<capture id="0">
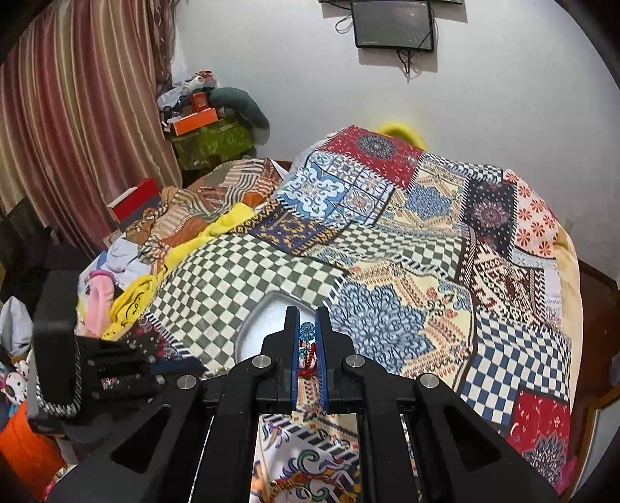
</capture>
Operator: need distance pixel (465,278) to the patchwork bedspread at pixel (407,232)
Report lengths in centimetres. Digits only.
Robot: 14.3
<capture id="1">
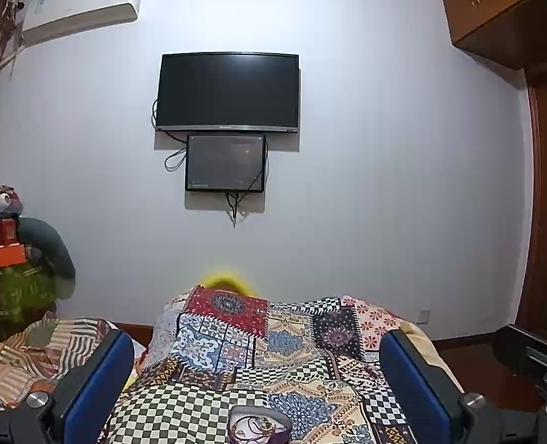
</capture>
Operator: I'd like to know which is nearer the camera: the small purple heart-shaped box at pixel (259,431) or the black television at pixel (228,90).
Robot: small purple heart-shaped box
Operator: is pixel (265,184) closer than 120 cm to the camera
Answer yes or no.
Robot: no
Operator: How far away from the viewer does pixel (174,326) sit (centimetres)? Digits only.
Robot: 78.1
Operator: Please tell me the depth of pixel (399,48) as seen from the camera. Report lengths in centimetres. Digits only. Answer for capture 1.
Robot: 164.2
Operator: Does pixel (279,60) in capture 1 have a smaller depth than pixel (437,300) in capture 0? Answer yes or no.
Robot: no
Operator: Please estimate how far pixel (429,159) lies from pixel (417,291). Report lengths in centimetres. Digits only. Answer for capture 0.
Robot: 44.5
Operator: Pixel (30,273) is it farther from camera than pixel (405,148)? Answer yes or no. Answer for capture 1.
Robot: no
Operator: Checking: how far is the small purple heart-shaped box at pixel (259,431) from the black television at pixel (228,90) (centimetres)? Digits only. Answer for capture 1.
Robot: 150.7
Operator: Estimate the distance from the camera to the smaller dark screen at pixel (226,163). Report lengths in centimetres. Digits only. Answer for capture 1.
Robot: 155.5
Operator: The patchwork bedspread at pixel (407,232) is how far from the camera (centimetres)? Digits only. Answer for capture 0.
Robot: 40.0
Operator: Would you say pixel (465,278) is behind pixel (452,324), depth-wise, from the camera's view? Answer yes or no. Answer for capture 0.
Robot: yes
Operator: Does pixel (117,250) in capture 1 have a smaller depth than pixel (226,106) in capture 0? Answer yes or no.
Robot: no
